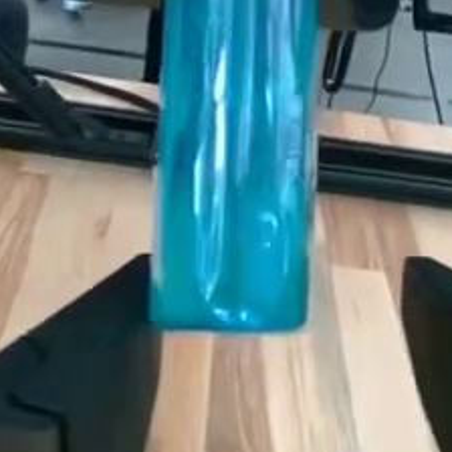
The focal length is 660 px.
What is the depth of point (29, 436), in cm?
5.2
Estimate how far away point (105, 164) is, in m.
0.592
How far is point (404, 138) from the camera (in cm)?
70.7
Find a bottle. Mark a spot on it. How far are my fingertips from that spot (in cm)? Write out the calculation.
Where the fingertips would meet: at (286, 280), depth ≈ 10.9 cm
Bottle: at (237, 118), depth ≈ 8.0 cm
Forward = object depth - fingertip depth = 8.0 - 10.9 = -2.9 cm
Right of the fingertips ≈ -0.9 cm
Down from the fingertips ≈ -2.5 cm
Straight-line distance = √(forward² + right² + down²) = √((-2.9)² + (-0.9)² + (-2.5)²) = 3.9 cm
